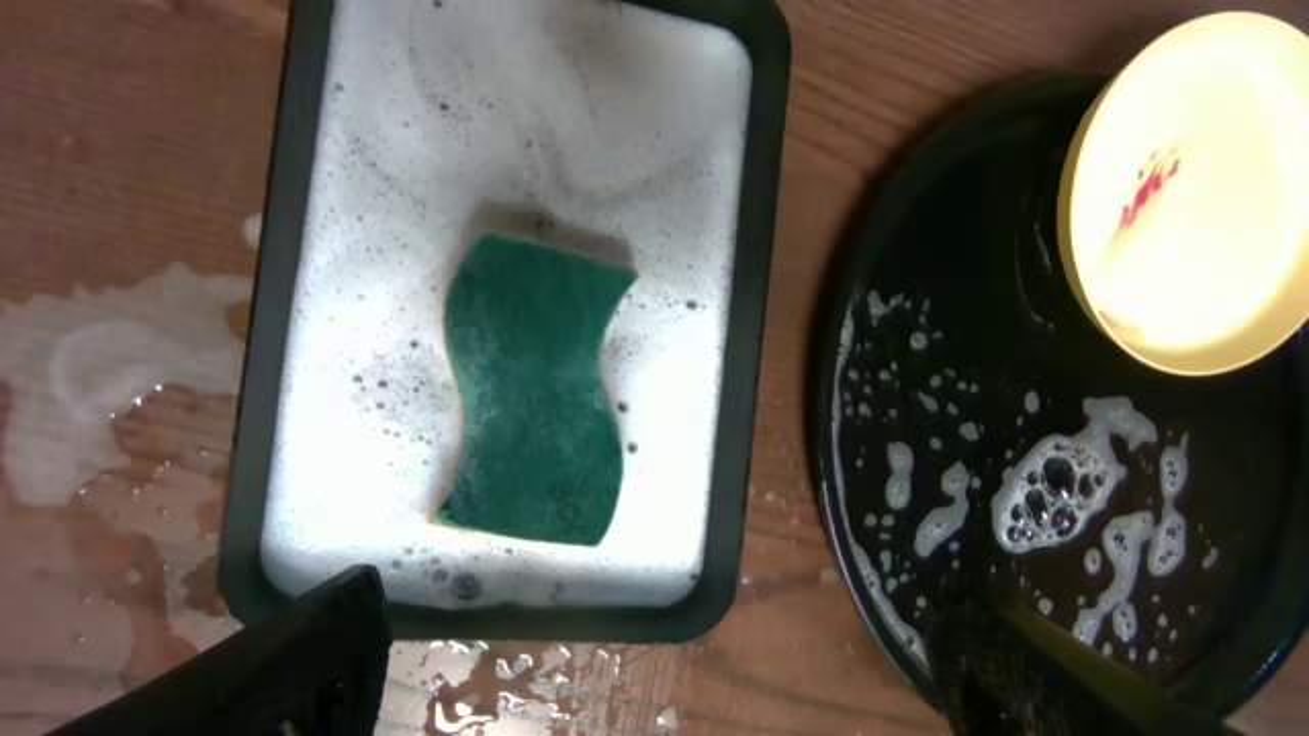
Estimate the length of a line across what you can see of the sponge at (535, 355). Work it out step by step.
Actual span ≈ 11.4 cm
Edge pixels: (523, 538), (543, 247)
Apparent span = √((543 − 523)² + (538 − 247)²) = 292 px
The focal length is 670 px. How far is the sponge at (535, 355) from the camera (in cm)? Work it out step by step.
Distance from the camera = focal length × actual span ÷ apparent span = 670 × 11.4 ÷ 292 = 26.2 cm
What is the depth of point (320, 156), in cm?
25.3
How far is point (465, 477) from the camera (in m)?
0.253
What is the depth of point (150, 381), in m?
0.249
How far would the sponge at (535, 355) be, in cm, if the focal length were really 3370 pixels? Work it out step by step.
Distance from the camera = focal length × actual span ÷ apparent span = 3370 × 11.4 ÷ 292 = 131.6 cm
